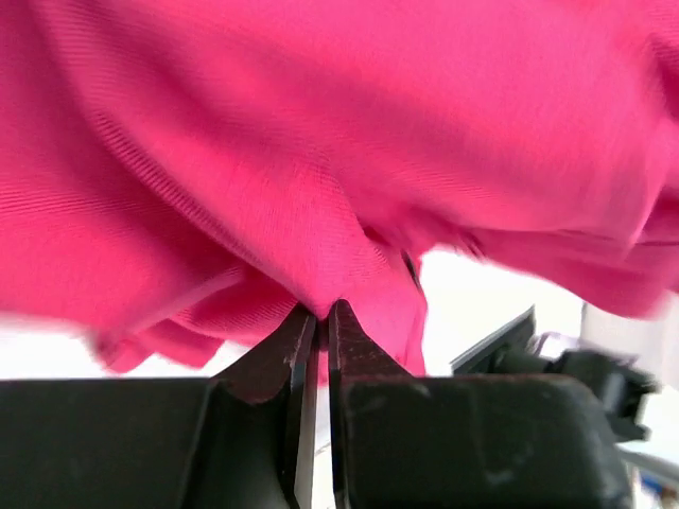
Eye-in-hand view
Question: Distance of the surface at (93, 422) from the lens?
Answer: roughly 0.032 m

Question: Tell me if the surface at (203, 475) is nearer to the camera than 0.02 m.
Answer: no

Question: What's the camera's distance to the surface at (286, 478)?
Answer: roughly 0.069 m

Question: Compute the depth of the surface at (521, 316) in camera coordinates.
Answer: roughly 0.560 m

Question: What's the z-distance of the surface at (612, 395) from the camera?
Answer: roughly 0.398 m

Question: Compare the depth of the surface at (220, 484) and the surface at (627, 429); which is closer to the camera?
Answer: the surface at (220, 484)

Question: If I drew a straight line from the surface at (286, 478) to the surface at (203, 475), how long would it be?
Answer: roughly 0.036 m

